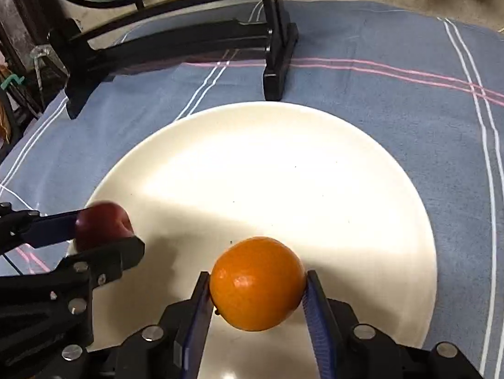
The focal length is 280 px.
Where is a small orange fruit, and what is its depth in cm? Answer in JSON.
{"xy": [257, 279], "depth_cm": 9.7}
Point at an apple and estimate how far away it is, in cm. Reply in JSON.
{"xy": [103, 223], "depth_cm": 14.2}
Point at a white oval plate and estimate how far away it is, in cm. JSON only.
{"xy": [290, 173], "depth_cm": 21.0}
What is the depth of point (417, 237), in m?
0.147
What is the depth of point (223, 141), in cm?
23.0
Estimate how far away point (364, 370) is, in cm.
6.1
